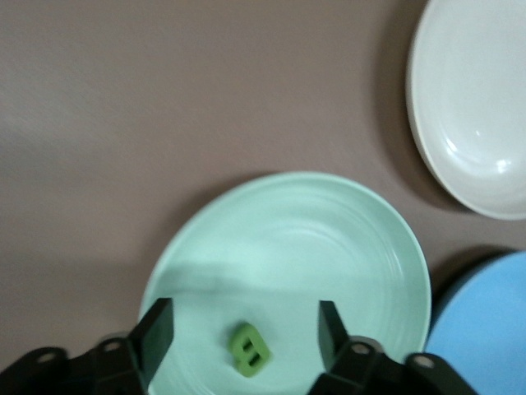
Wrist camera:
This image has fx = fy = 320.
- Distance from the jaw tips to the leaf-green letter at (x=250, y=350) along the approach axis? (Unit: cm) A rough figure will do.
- About 4cm along the axis.
